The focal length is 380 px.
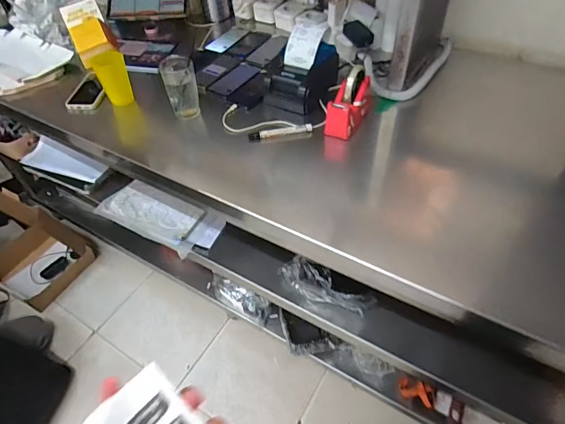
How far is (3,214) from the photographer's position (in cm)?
151.7

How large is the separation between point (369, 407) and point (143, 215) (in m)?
0.893

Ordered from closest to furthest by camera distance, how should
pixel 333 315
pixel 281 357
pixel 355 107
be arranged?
pixel 355 107 → pixel 333 315 → pixel 281 357

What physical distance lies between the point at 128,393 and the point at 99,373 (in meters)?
1.221

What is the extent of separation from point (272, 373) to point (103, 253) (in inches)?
32.77

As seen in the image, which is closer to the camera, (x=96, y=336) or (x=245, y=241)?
(x=245, y=241)

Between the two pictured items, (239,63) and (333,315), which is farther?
(239,63)

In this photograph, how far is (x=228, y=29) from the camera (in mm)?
1237

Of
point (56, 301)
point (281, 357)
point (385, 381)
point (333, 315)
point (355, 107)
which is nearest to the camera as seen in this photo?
point (355, 107)

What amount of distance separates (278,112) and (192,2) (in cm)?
56.0

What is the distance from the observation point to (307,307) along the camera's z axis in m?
0.930

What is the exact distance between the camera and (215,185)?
144.2 centimetres

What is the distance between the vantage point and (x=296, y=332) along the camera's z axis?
1052 mm

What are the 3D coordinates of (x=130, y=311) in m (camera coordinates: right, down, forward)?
(-0.557, 0.364, 1.388)

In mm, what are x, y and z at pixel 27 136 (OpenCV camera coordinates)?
(-866, -255, 1286)

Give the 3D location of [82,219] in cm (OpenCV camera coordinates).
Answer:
(-83.9, 3.3, 158.6)

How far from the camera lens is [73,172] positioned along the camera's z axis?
47.75 inches

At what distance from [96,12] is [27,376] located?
3.764ft

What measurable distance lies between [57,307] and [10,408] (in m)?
0.349

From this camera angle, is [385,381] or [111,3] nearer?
[385,381]

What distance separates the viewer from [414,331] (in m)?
0.886

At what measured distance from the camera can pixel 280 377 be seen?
1227 mm

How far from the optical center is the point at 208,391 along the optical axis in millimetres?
1210
